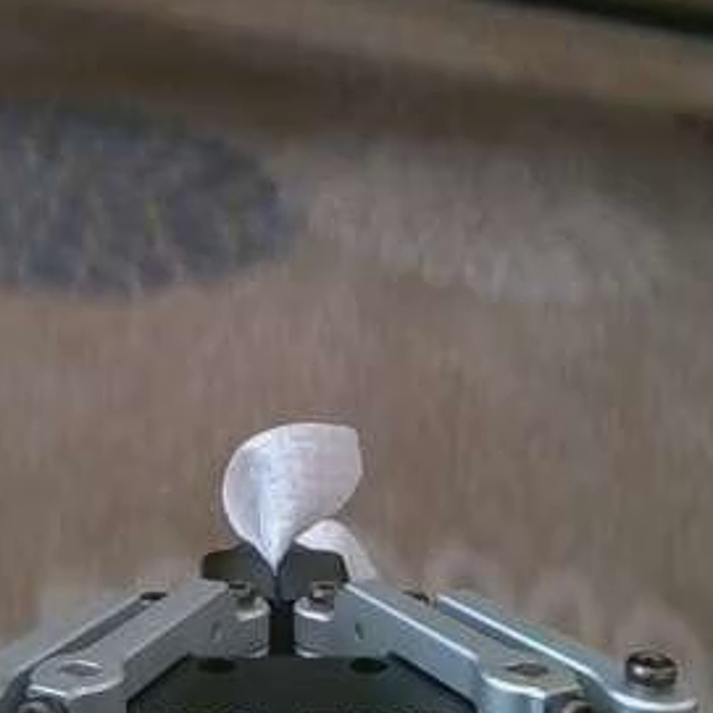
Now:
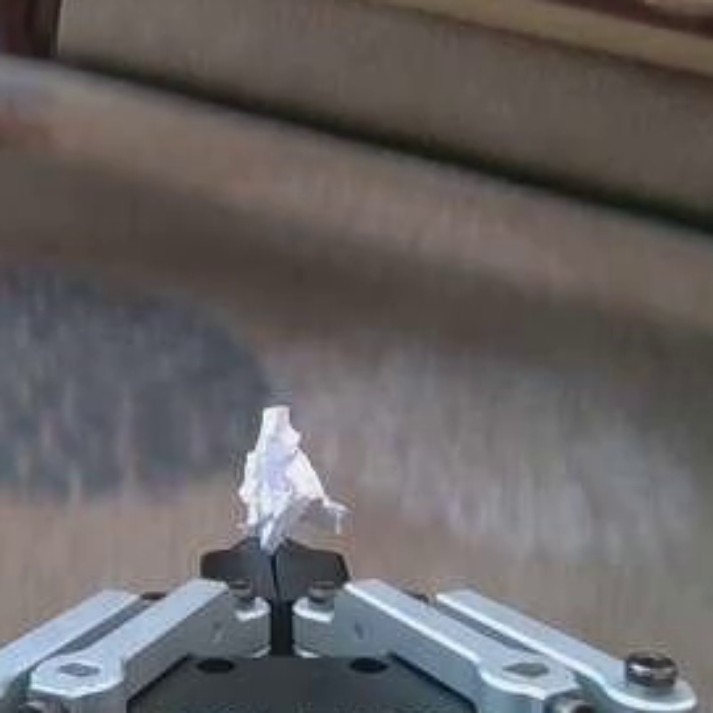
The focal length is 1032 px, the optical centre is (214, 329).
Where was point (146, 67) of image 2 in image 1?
out of view
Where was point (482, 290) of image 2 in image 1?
[437, 84]
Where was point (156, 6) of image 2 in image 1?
out of view
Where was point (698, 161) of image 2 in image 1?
out of view
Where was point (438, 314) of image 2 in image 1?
[404, 108]
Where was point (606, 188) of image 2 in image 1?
out of view
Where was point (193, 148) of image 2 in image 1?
out of view
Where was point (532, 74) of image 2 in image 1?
out of view
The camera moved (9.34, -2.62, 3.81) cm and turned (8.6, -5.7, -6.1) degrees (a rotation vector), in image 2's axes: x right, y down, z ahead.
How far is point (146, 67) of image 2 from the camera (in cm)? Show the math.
Same point in image 1: out of view, so can't triangulate
Depth by eye ≈ 179.4 cm
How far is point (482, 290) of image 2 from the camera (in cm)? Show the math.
Same point in image 1: (437, 84)
Lens distortion: small
Corrected for the turn = (437, 84) rotated by (-8.6, 5.7, 6.1) degrees = (558, 269)
Parallax in x = 558 − 482 = 76 px
Pixels from centre = 558 − 214 = 344 px
Depth = (focal length × move right − pixels from centre × move ahead) ÷ parallax = (1032 × 9.34 − 344 × 3.81) ÷ 76 = (9638.88 − 1310.64) ÷ 76 = 8328.24 ÷ 76 = 109.6 cm
